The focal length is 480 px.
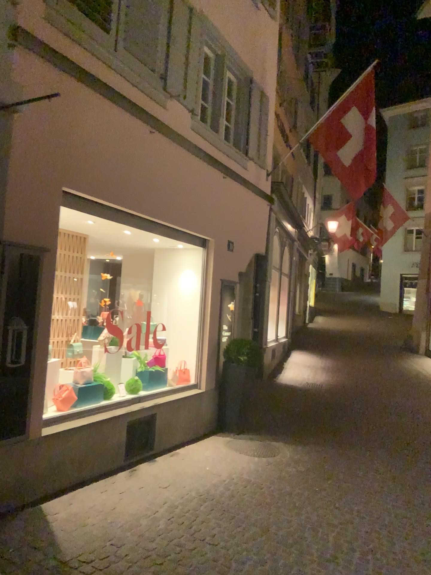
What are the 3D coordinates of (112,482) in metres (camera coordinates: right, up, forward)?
(-0.97, -1.90, 4.53)

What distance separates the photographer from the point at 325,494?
15.9 feet

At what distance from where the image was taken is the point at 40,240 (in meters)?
3.93

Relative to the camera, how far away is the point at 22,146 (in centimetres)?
377

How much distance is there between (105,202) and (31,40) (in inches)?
57.9

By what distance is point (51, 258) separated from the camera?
4.03 meters

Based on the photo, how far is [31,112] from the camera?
12.7 ft

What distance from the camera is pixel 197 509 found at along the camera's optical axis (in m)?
4.19

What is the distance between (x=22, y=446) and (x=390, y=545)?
3.18 metres

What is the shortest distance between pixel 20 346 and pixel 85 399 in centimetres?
141

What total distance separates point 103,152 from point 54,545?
10.9ft

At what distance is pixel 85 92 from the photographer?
4.43m

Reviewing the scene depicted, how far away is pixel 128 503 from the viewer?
4141mm

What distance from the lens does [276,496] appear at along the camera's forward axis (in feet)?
15.3

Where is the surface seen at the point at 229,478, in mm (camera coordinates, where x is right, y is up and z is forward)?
(148, -2028, 4934)

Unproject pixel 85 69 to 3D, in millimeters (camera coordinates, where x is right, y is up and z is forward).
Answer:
(-1185, 1938, 4395)

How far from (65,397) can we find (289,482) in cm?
246
